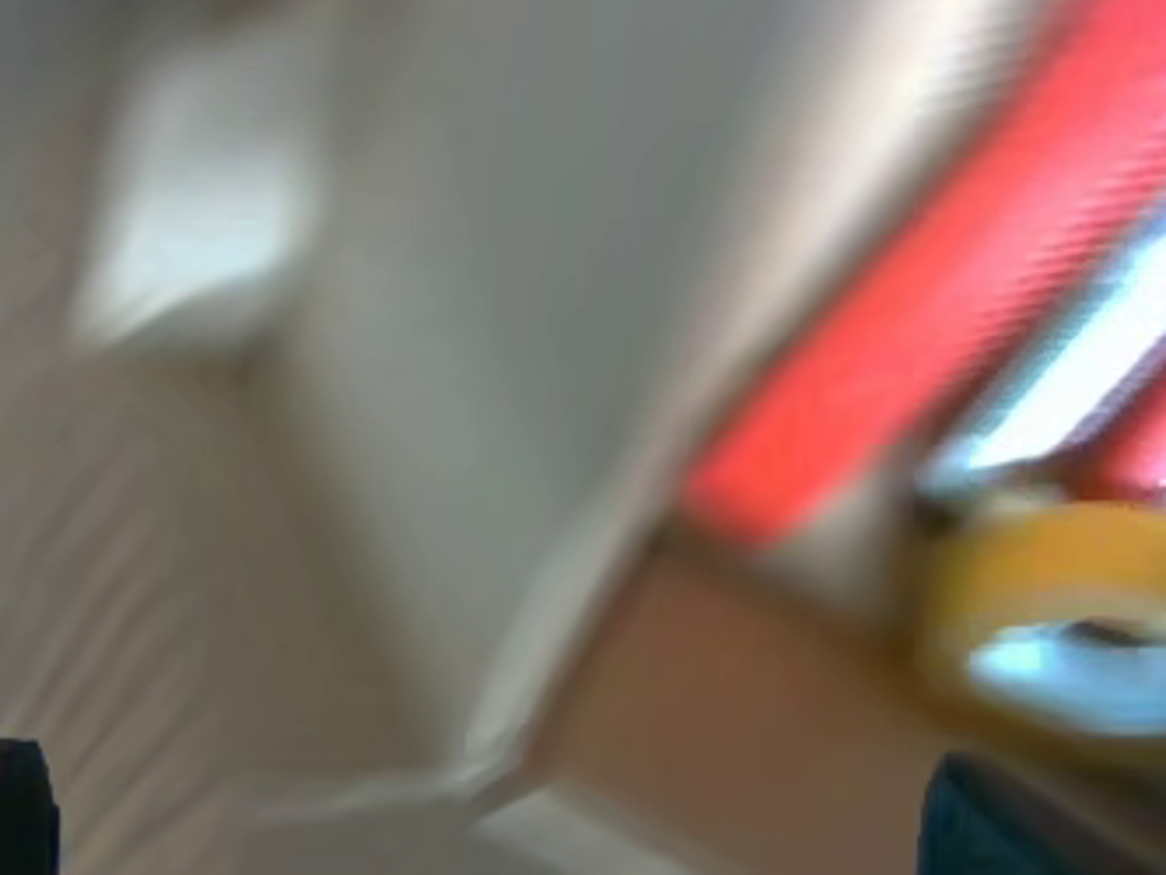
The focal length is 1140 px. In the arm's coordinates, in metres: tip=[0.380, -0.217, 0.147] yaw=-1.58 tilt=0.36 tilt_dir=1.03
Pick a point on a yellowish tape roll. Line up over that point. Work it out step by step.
Yellowish tape roll: pixel (1108, 610)
Spot straight below the gripper: (702, 378)
Offset right in the image ≈ 0.076 m
Offset up in the image ≈ -0.029 m
Image right, in the arm's axes = (cos(yaw), sin(yaw)) = (cos(-1.58), sin(-1.58)) = (-0.009, -1.000)
Image up, in the arm's axes = (-sin(yaw), cos(yaw)) = (1.000, -0.009)
Move = offset right × image right + offset up × image up = 0.076 × (-0.009, -1.000) + (-0.029) × (1.000, -0.009) = (-0.030, -0.076) m
New position = tip + move = (0.380, -0.217) + (-0.030, -0.076) = (0.350, -0.293) m
Distance to move = √((-0.030)² + (-0.076)²) = 0.082 m
Lined up to begin with (within 0.02 m)? 0.082 ≥ 0.02, so no
